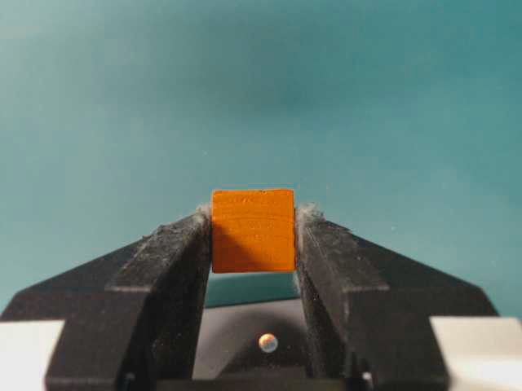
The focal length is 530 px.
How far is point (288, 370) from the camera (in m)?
0.33
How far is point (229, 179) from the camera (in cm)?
33.1
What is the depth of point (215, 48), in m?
0.33
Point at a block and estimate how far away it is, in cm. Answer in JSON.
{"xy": [253, 220], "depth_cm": 14.0}
